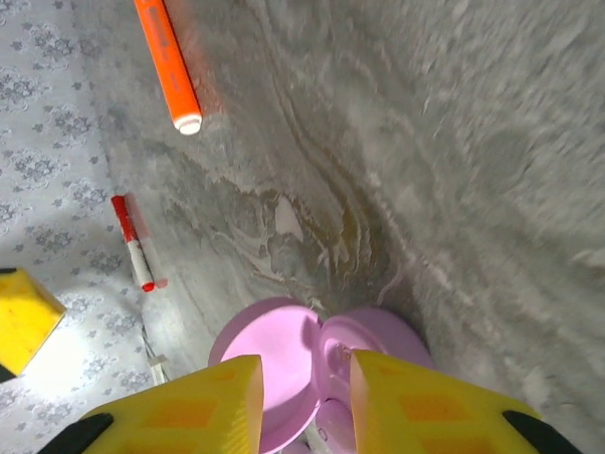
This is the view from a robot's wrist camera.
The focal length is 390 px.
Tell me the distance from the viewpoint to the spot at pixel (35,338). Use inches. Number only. 7.6
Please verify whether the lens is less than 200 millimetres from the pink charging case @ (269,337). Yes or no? yes
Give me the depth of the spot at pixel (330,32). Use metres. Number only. 0.116
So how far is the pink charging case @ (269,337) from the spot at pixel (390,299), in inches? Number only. 1.6
